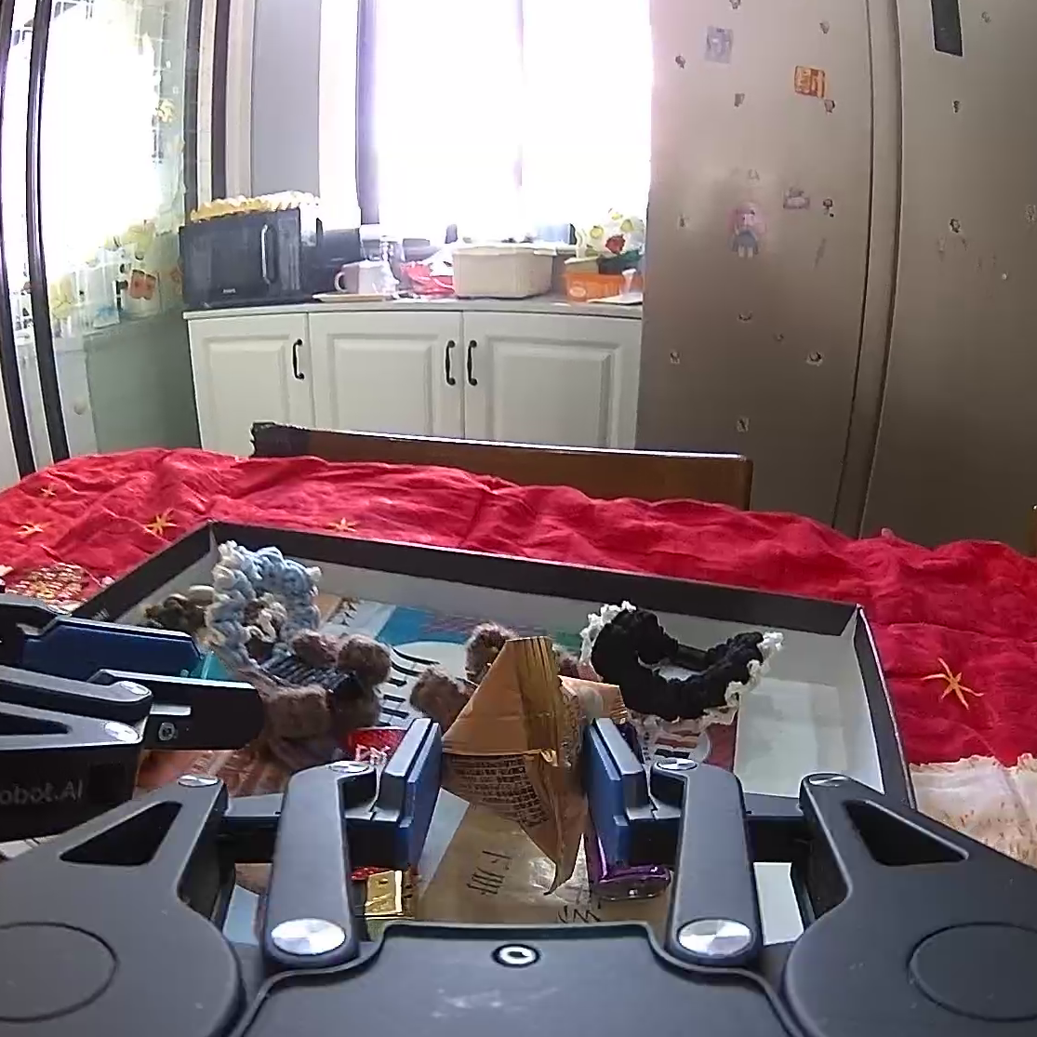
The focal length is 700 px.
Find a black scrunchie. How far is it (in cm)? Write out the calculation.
Position in the image: (635, 642)
Edge pixels: (590, 652), (746, 682)
Span in the image = √((746 - 590)² + (682 - 652)²) = 159 px
Real span ≈ 5.6 cm
Depth = focal length × real span / span in the image = 700 × 5.6 / 159 = 24.7 cm
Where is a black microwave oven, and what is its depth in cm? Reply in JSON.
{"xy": [242, 256], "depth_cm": 170.0}
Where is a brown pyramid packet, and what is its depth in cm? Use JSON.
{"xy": [511, 755], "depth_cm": 13.2}
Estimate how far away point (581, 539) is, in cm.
39.7
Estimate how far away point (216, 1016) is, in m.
0.042
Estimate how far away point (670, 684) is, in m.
0.231
